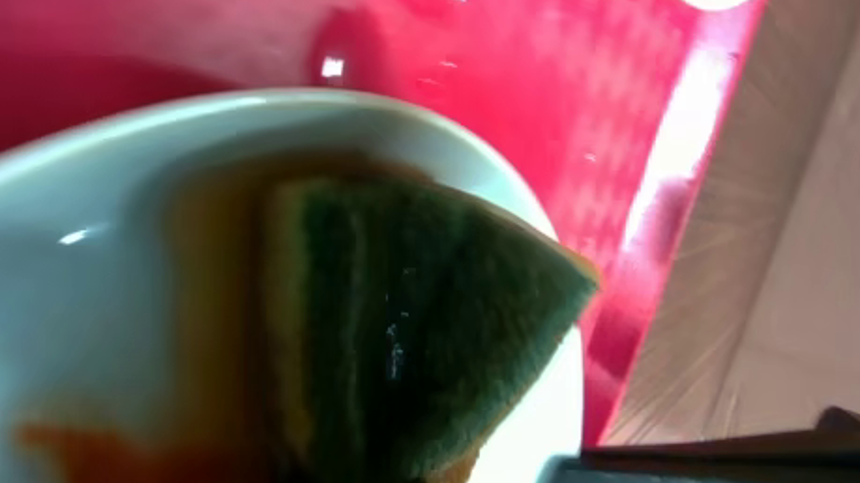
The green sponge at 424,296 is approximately 5 cm in width.
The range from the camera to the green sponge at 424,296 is 9 cm.
